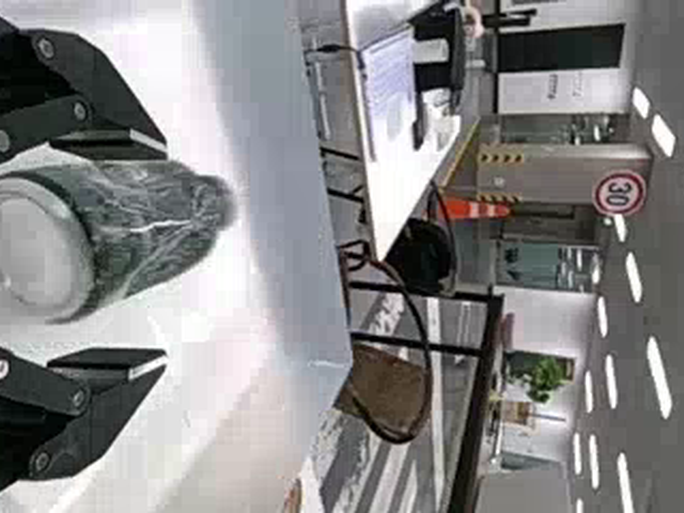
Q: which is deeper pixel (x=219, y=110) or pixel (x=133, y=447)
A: Pixel (x=219, y=110).
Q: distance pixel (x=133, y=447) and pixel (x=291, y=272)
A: Approximately 18.2 cm.
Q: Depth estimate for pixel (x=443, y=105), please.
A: Approximately 157.0 cm.
